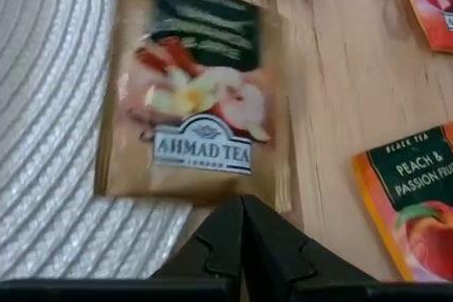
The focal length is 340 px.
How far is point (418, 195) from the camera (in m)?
0.126
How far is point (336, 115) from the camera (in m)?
0.134
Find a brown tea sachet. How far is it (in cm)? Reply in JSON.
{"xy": [195, 140], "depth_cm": 10.7}
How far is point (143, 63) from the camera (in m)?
0.110
